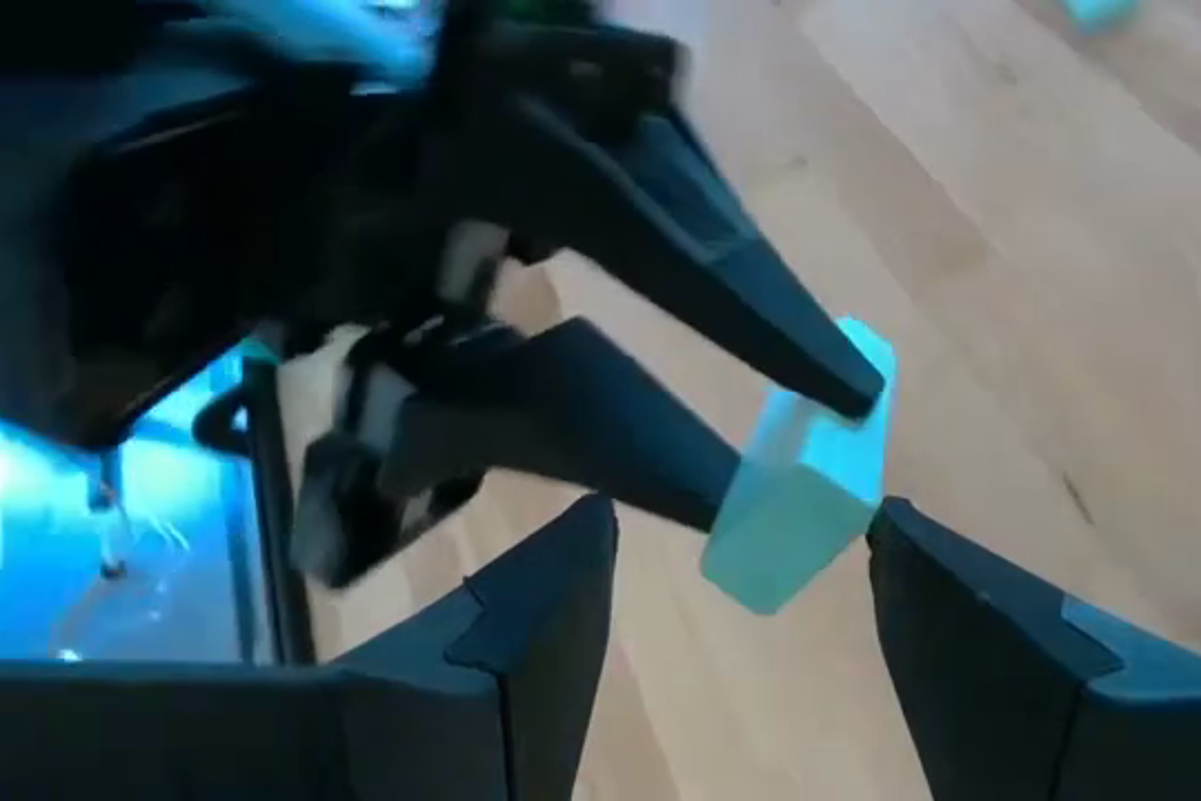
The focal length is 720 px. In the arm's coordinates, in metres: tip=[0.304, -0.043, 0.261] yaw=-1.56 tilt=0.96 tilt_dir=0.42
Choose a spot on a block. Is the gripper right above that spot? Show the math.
Block: at (799, 501)
Spot straight below the gripper: (775, 555)
Error right in the image: about 0.007 m
Error up in the image: about 0.006 m
Image right, in the arm's axes = (cos(yaw), sin(yaw)) = (cos(-1.56), sin(-1.56)) = (0.011, -1.000)
Image up, in the arm's axes = (-sin(yaw), cos(yaw)) = (1.000, 0.011)
Move = error right * image right + error up * image up = 0.007 * (0.011, -1.000) + 0.006 * (1.000, 0.011) = (0.006, -0.007) m
Target = tip + move = (0.304, -0.043) + (0.006, -0.007) = (0.310, -0.050) m
Length of the move = sqrt(0.006^2 + (-0.007)^2) = 0.009 m
Lined up (within 0.02 m)? 0.009 < 0.02, so yes
